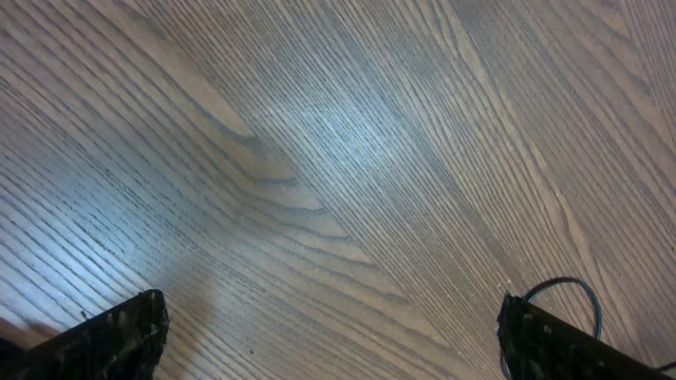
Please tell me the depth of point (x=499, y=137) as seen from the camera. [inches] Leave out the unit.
10.7
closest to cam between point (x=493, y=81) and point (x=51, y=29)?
point (x=51, y=29)
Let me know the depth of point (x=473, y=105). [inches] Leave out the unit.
10.2
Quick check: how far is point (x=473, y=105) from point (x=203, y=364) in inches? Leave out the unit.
11.1
